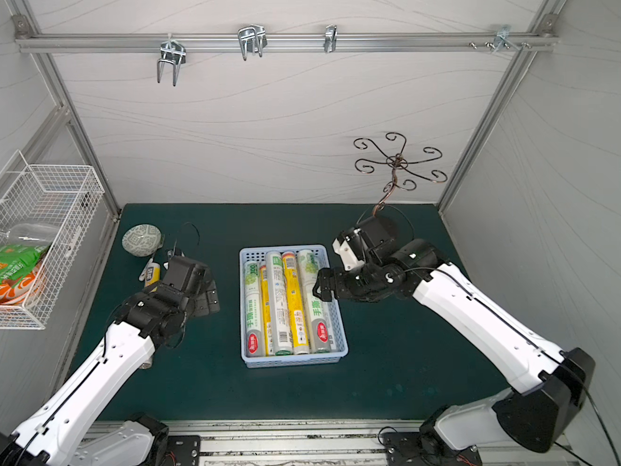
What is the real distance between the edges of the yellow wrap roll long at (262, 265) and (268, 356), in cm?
26.4
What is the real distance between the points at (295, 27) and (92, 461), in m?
0.941
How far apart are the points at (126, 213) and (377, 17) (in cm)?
97.6
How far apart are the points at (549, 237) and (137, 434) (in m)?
0.984
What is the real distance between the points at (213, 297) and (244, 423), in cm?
33.4
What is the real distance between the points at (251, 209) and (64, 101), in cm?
64.3
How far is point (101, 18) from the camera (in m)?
0.798
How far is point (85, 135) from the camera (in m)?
1.016
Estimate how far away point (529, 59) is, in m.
0.861
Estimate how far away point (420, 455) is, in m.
0.739
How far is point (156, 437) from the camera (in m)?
0.642
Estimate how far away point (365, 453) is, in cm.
76.2
